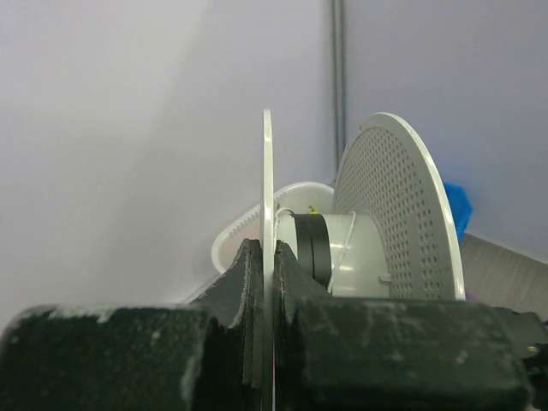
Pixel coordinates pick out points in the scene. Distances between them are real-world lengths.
range point <156, 318> to point <75, 146> - 23.1 inches.
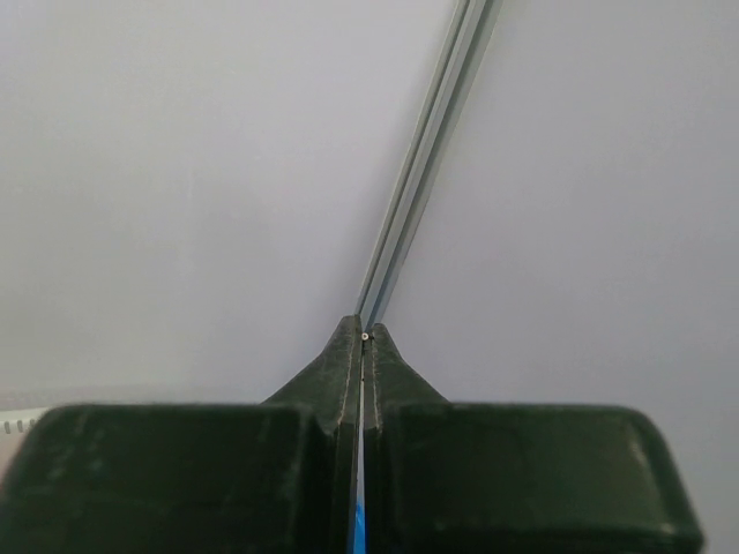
range point <68, 249> to point <416, 112> - 15.7 inches.
